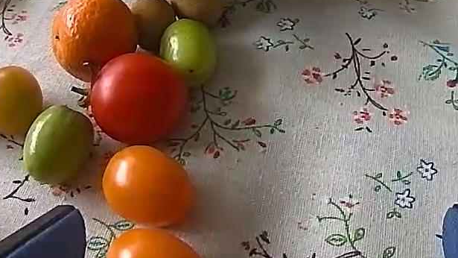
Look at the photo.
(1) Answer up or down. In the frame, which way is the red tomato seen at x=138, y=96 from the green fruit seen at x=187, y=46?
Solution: down
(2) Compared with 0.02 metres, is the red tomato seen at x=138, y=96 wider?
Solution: yes
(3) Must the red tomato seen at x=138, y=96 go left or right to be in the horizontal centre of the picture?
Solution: right
